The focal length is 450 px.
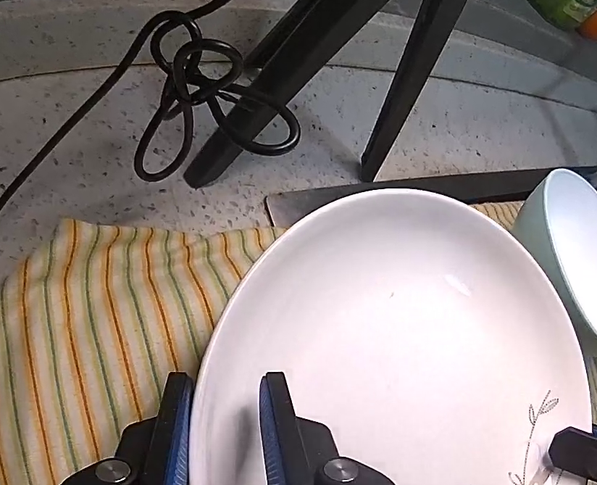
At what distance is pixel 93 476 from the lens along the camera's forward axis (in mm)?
68

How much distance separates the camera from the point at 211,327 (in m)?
0.165

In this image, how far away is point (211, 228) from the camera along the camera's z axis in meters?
0.215

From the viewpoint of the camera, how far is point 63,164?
193 millimetres

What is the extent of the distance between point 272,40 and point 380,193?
0.130m

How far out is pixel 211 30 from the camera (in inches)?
9.13

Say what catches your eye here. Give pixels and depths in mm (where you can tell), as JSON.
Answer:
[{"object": "black cable", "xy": [207, 101]}, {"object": "tabletop", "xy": [33, 93], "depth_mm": 200}]

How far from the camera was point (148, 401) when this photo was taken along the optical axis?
0.462ft

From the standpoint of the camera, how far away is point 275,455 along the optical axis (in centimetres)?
8.5

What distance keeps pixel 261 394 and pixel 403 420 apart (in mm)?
70

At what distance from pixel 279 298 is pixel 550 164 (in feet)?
1.308

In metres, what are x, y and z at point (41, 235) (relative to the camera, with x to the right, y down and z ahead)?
(-0.114, -0.004, 0.176)

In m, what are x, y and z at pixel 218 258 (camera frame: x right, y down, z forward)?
(-0.034, 0.007, 0.188)

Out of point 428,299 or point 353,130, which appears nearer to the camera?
point 428,299

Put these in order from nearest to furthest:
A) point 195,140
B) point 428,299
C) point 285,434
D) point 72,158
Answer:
point 285,434 → point 428,299 → point 72,158 → point 195,140

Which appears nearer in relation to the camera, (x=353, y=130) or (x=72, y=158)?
(x=72, y=158)

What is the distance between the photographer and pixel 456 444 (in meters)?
0.160

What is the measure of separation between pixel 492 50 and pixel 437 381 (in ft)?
1.038
